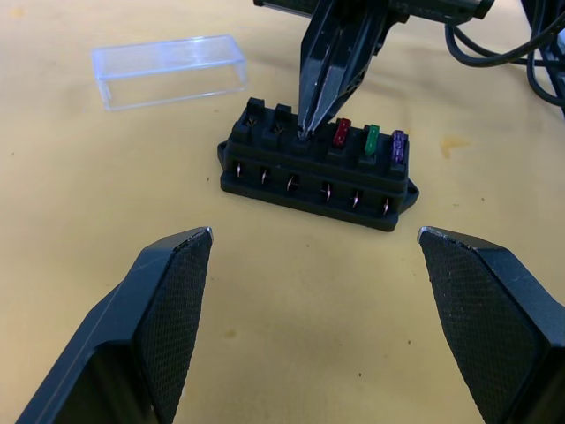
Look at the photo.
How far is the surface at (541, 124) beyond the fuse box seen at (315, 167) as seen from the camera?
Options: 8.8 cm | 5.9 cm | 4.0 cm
8.8 cm
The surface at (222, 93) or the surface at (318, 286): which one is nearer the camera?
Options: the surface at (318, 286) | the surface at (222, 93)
the surface at (318, 286)
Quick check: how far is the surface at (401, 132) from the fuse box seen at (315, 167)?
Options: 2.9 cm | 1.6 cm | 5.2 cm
5.2 cm
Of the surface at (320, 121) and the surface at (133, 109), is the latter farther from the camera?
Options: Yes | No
Yes
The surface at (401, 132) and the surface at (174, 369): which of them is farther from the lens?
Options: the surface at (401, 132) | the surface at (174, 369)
the surface at (401, 132)
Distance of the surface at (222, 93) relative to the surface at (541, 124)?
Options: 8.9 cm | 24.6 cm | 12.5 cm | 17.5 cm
24.6 cm
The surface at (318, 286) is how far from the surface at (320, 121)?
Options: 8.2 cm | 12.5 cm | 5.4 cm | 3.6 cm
8.2 cm
